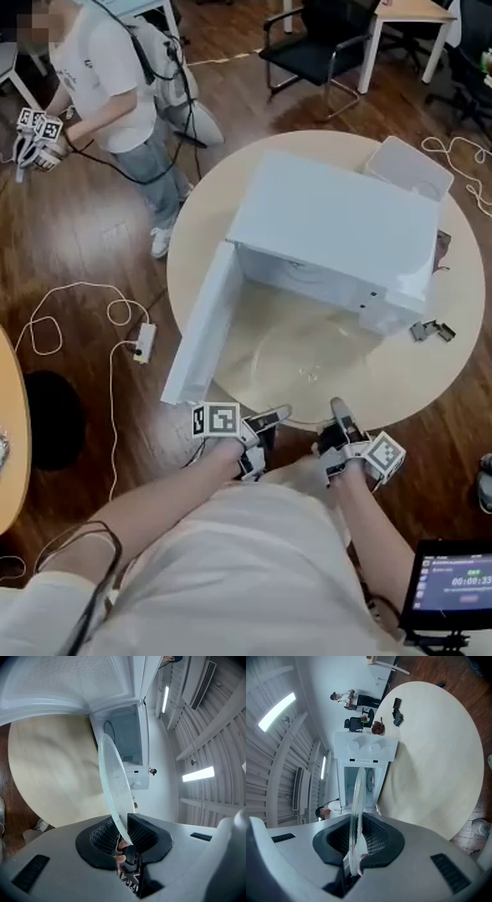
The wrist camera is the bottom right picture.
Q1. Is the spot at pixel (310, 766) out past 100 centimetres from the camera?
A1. Yes.

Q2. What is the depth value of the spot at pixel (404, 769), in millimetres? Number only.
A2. 261

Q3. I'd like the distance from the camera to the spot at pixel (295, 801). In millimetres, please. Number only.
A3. 1573

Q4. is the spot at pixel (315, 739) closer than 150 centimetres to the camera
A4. No.

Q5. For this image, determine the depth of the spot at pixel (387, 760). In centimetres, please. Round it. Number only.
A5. 30

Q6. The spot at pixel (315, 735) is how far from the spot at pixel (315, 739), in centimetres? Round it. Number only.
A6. 27

